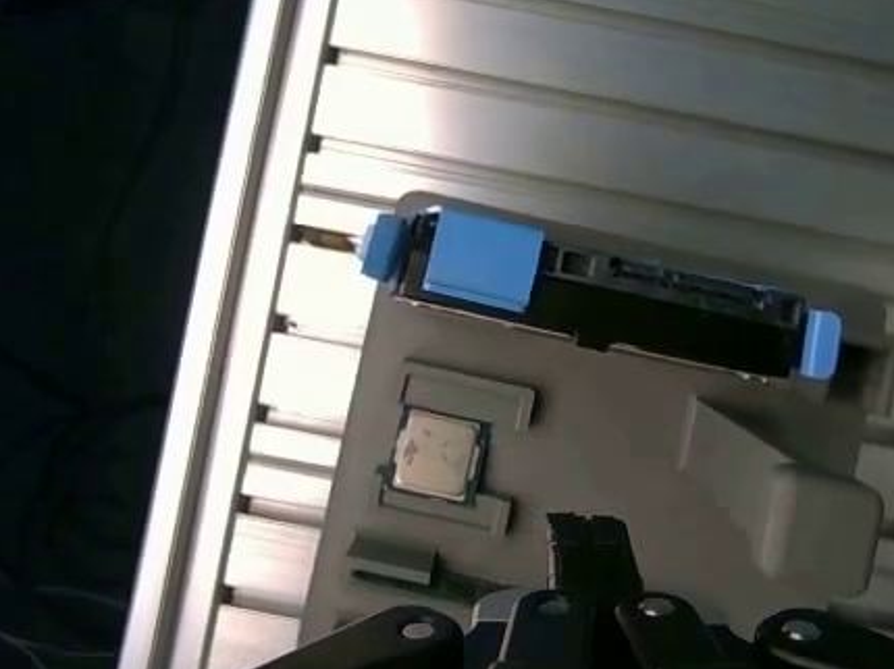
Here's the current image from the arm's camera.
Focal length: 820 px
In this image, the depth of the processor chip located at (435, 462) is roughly 340 mm.
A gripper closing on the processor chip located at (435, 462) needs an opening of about 34 mm.
